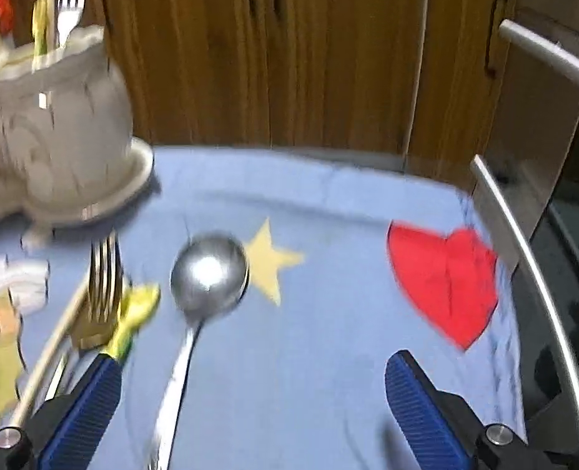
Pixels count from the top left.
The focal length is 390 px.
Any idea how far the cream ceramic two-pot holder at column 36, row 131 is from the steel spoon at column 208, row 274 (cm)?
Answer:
12.6
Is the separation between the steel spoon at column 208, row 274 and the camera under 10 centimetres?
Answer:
no
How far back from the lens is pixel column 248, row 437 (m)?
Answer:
0.136
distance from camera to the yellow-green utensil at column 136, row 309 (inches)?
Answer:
7.1
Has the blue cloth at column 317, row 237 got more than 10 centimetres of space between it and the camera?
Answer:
yes
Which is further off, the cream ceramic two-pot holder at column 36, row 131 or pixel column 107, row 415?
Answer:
cream ceramic two-pot holder at column 36, row 131
